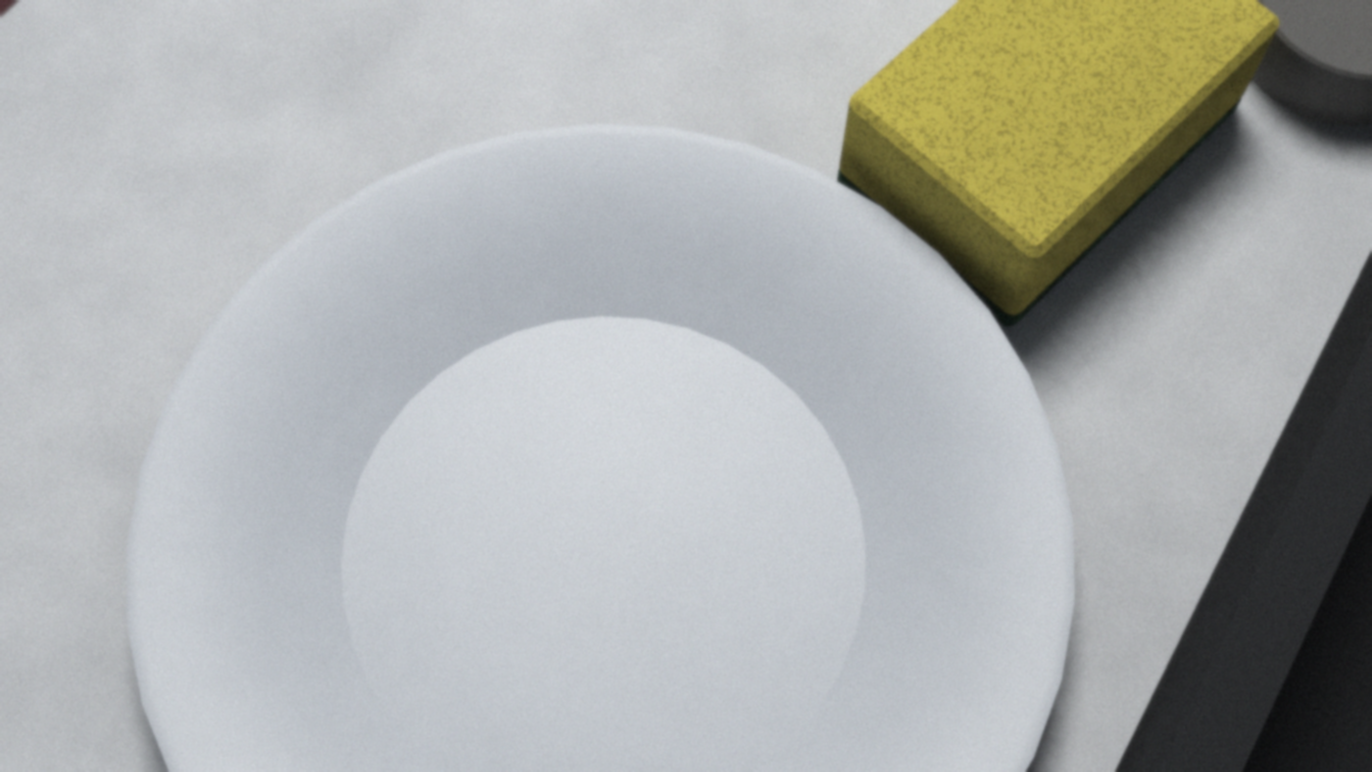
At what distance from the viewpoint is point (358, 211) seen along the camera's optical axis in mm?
459

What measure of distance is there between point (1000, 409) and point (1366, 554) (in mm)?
91

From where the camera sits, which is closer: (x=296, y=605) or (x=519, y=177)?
(x=296, y=605)

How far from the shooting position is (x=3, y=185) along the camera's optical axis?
1.581ft

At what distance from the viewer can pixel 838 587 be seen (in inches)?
17.24

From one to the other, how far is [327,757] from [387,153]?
0.16 metres

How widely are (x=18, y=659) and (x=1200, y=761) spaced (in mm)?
258

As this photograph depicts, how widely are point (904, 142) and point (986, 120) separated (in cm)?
2.0

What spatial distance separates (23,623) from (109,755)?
0.04 meters

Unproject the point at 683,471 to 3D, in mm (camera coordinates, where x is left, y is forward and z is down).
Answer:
(1, 449, 20)

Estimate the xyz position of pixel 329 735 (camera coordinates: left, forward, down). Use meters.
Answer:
(0.077, 0.419, 0.076)

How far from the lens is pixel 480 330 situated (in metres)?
0.46

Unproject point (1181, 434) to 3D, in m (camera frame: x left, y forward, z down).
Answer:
(-0.118, 0.457, 0.012)

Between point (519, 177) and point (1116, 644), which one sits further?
point (519, 177)

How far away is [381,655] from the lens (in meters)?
0.43

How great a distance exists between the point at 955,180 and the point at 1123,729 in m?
0.13

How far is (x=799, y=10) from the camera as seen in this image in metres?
0.50

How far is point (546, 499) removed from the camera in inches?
17.55

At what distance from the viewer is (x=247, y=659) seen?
1.385 feet

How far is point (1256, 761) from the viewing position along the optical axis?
1.391 ft
